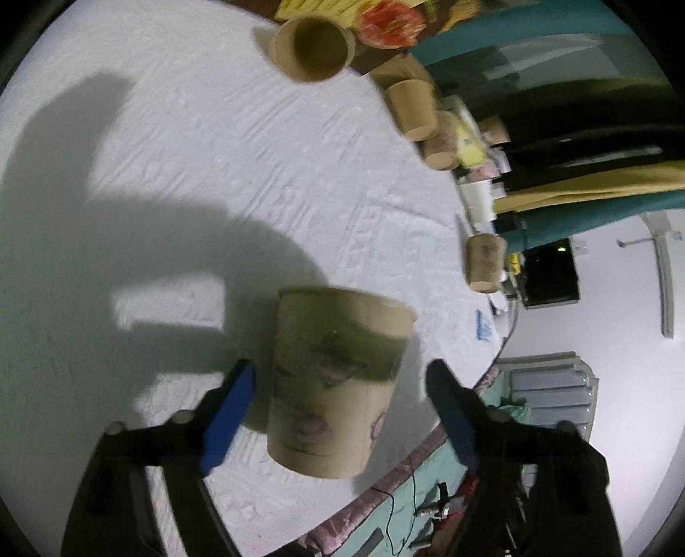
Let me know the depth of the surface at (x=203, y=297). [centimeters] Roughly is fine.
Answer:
Maybe 12 cm.
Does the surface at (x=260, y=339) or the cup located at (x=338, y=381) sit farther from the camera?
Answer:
The surface at (x=260, y=339) is farther.
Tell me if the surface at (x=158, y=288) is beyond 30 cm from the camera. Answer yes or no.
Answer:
no
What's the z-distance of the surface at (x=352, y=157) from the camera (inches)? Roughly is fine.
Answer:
The camera is 9 in from the surface at (x=352, y=157).
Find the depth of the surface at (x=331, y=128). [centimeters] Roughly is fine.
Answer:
Somewhere near 21 cm.
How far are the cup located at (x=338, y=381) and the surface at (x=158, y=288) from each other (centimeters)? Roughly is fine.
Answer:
9 cm
